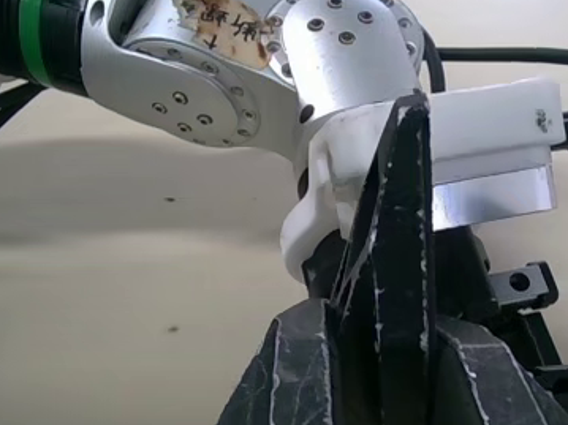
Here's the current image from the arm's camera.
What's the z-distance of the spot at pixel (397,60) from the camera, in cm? The spot at pixel (397,60) sits about 20.4 cm away.
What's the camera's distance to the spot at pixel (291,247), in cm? The spot at pixel (291,247) sits about 18.3 cm away.
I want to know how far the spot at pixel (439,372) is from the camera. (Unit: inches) It's about 3.0 in away.
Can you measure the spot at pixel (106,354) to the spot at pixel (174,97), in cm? I'd say 9.5 cm.
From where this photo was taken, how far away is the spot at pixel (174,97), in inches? Looks like 9.2 in.
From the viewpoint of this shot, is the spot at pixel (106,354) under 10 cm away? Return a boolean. False
